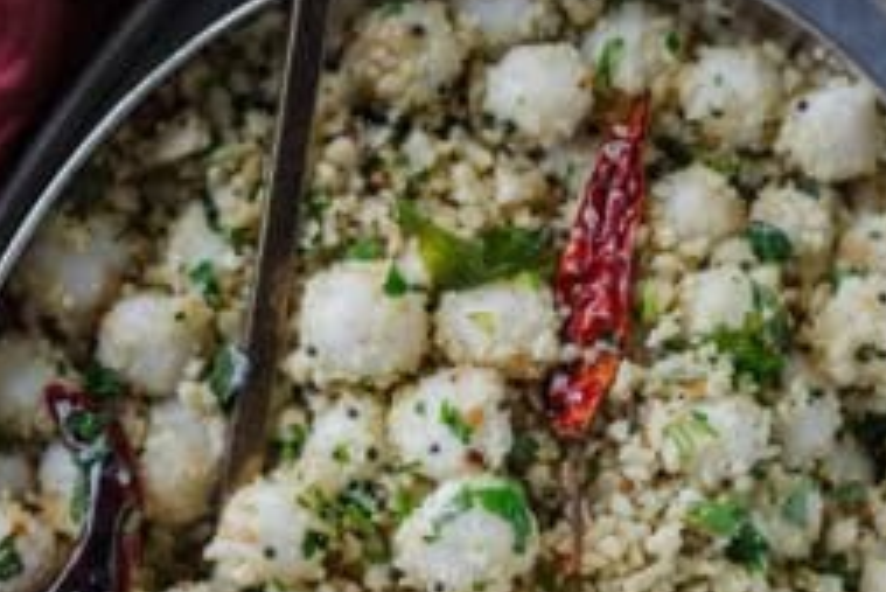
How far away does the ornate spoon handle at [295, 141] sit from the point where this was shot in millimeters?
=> That's 506 millimeters.
